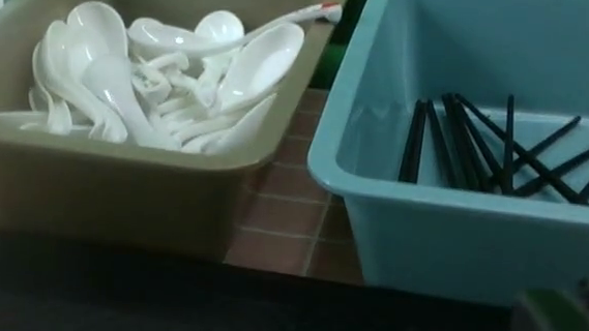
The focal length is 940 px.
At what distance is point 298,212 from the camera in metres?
0.602

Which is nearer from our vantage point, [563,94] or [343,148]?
[343,148]

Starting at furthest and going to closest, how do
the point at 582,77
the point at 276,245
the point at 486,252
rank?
the point at 582,77
the point at 276,245
the point at 486,252

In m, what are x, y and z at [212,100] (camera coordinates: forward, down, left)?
(0.606, -0.042, 0.053)

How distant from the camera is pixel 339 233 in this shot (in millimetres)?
585

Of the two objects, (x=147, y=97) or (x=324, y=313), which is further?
(x=147, y=97)

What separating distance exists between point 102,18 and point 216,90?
10.5cm

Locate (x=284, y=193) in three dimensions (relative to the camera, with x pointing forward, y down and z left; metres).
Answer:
(0.621, 0.019, 0.007)

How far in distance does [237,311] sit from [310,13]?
232mm

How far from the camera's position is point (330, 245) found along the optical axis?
1.877 feet

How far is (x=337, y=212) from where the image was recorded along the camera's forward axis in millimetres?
603

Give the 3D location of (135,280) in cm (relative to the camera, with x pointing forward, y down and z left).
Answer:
(52.2, 6.4, 8.9)

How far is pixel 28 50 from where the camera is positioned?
0.630 meters

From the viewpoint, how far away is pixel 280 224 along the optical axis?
1.936ft

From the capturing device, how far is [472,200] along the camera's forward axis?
17.56 inches

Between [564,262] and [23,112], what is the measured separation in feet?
1.163

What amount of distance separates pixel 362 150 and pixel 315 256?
0.071 metres

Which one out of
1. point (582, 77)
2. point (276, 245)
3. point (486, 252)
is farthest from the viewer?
point (582, 77)

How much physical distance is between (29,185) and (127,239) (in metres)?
0.063

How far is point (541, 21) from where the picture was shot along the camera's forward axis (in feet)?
2.191

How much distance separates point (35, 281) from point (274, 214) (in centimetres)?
15.6

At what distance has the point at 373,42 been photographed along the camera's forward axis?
59.9 cm

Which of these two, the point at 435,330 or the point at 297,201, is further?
the point at 297,201
